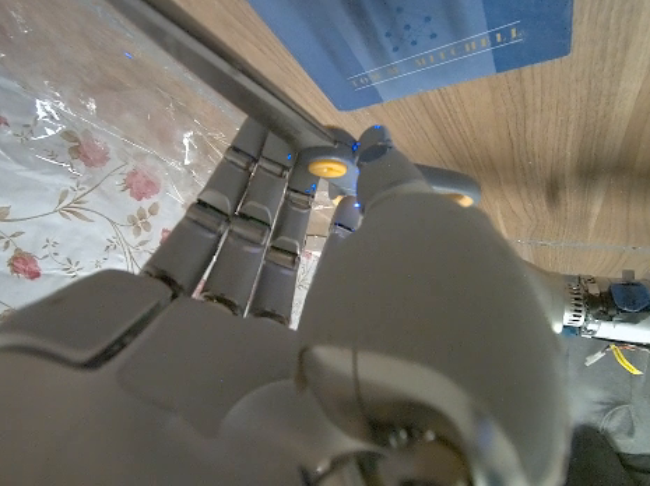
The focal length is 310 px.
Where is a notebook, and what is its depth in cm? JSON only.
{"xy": [431, 32], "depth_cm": 19.2}
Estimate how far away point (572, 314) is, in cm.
30.3
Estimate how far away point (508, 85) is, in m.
0.243
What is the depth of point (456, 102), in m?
0.274
